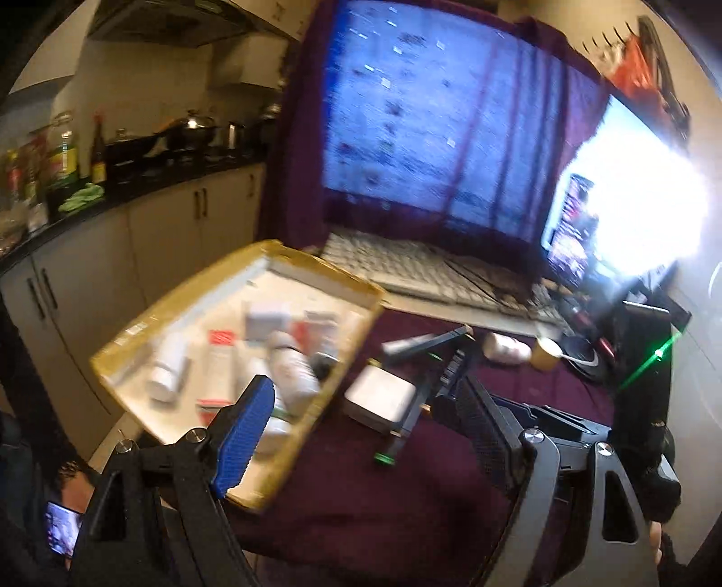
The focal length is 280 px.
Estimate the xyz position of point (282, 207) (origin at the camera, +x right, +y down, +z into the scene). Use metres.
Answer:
(-0.114, -0.141, 0.368)

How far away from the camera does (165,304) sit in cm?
22.8

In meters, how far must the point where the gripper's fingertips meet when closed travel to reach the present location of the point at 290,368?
0.106

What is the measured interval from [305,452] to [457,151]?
0.433 m

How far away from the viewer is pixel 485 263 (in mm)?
470

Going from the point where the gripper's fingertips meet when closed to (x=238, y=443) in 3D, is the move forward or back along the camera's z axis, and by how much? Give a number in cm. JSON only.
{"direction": "back", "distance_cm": 5.4}

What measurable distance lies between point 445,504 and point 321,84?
505 mm

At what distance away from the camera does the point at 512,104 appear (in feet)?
0.956

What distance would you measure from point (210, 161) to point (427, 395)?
4.480ft

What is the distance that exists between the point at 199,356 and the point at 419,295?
0.300 metres

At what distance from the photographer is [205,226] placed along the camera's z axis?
1.063 m

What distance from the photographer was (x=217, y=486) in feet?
0.182

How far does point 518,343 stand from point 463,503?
0.213 metres

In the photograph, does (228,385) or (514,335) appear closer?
(228,385)

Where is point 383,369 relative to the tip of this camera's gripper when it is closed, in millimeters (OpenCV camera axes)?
(22, 30, 145)

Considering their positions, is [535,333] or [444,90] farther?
[535,333]

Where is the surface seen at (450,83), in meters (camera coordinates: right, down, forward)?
(0.133, -0.335, 0.303)

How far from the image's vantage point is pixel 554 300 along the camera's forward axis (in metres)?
0.442

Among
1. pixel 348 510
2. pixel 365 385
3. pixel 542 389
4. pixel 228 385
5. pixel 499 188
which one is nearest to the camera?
pixel 348 510

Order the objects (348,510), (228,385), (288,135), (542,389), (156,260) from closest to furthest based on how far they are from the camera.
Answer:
(348,510)
(228,385)
(542,389)
(288,135)
(156,260)

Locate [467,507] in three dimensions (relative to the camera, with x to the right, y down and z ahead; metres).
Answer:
(0.084, 0.161, 0.166)

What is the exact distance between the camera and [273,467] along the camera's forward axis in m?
0.148

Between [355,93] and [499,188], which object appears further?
[499,188]

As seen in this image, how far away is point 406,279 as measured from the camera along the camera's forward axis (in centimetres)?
40.6

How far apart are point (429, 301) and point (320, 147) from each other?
27.6 centimetres

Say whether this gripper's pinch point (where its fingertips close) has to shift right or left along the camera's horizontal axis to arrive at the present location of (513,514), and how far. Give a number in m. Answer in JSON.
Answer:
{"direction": "right", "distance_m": 0.036}

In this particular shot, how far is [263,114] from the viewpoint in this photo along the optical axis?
1.555 m
